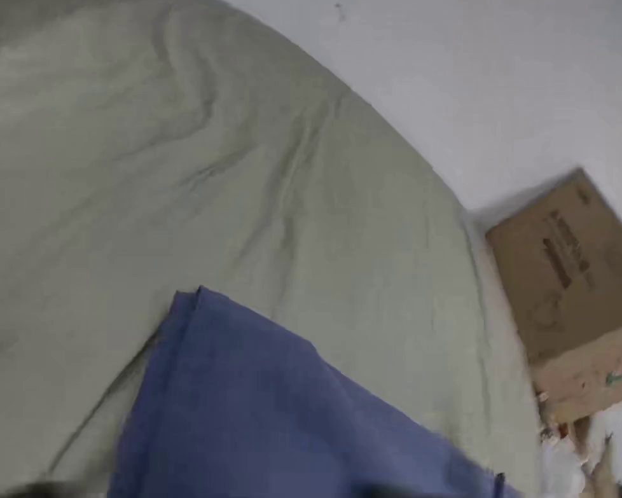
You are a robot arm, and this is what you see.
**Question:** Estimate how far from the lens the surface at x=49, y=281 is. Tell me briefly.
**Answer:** The z-distance from the camera to the surface at x=49, y=281 is 0.151 m.

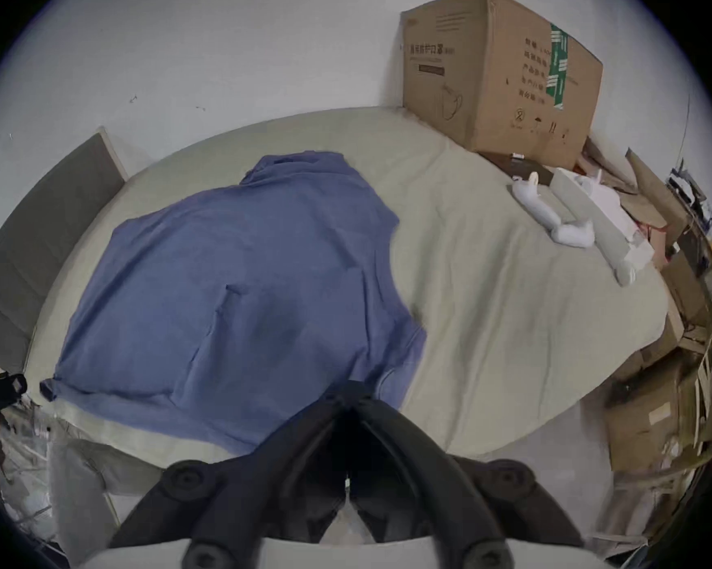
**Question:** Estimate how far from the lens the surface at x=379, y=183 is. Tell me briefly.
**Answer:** The z-distance from the camera to the surface at x=379, y=183 is 0.393 m.

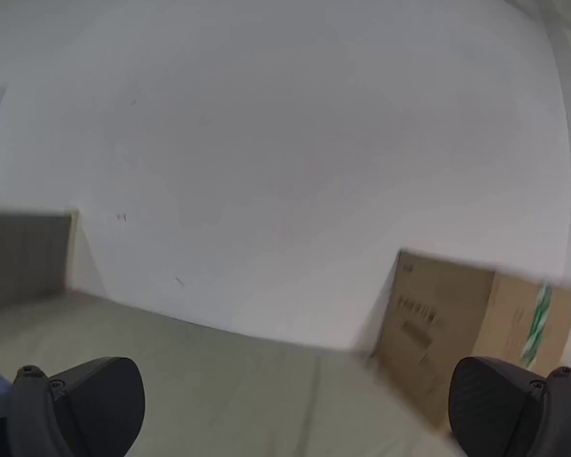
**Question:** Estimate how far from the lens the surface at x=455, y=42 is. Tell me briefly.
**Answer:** The z-distance from the camera to the surface at x=455, y=42 is 1.140 m.

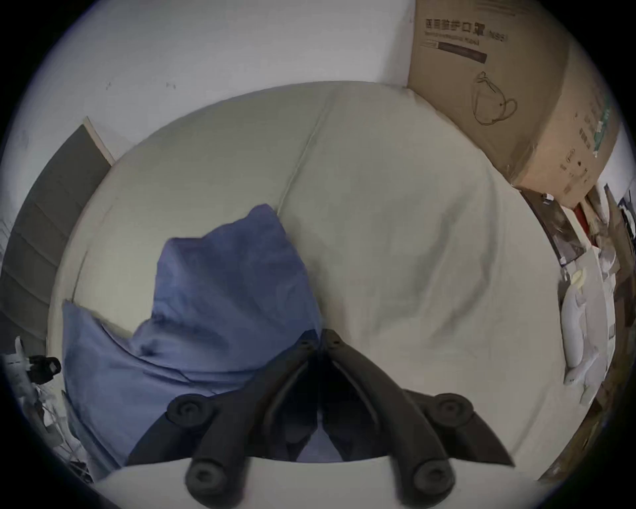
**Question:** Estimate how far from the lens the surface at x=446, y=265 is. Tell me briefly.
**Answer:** The z-distance from the camera to the surface at x=446, y=265 is 0.152 m.

